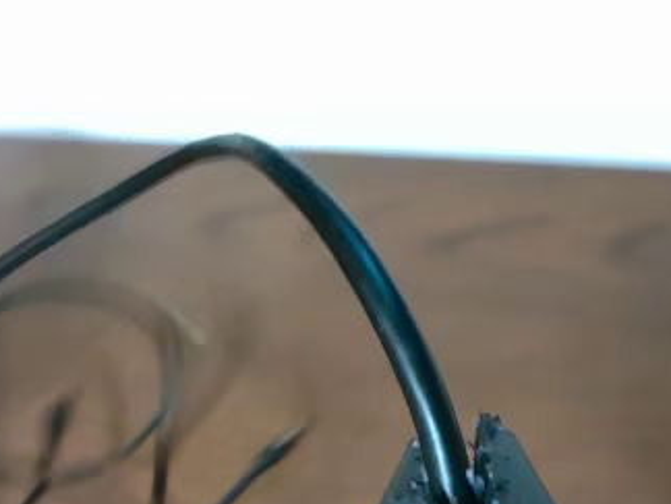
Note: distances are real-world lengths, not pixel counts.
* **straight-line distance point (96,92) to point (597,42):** 47 cm
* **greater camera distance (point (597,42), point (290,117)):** point (290,117)
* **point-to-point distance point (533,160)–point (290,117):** 22 cm
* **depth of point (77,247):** 61 cm
